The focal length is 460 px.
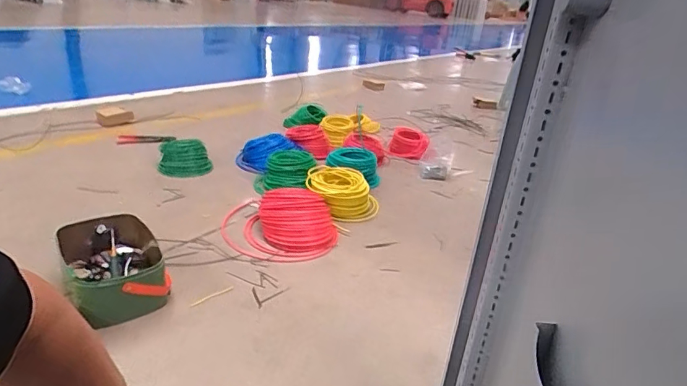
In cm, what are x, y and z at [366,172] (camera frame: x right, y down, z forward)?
(9.2, -8.2, 181.4)

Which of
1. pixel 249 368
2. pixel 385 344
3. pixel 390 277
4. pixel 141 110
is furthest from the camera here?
pixel 141 110

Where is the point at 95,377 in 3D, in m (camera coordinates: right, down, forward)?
(-0.237, 0.176, 0.439)

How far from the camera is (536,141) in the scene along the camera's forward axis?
41.9 cm

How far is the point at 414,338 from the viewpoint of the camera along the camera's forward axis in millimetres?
1182

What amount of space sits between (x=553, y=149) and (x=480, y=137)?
235.5 centimetres

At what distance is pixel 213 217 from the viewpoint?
65.29 inches

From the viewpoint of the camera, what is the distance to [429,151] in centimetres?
210.9

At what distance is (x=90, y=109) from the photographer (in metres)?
2.245

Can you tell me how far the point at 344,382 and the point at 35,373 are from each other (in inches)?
27.70

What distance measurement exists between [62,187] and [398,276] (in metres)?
1.338

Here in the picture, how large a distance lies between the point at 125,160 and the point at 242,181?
52.4 centimetres

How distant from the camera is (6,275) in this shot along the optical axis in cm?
36.2

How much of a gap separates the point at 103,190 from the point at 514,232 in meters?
1.661

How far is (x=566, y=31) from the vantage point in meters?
0.397

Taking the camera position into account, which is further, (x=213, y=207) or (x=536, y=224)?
(x=213, y=207)

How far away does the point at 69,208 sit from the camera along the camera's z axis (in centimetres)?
173.5

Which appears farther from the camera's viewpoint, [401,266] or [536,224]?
[401,266]

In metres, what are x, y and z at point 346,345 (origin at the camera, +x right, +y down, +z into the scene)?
(0.008, 0.366, 1.102)

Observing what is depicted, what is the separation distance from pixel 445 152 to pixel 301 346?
1217mm

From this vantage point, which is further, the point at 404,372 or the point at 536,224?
the point at 404,372

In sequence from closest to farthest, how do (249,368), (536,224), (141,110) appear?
1. (536,224)
2. (249,368)
3. (141,110)

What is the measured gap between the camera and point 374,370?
3.416ft
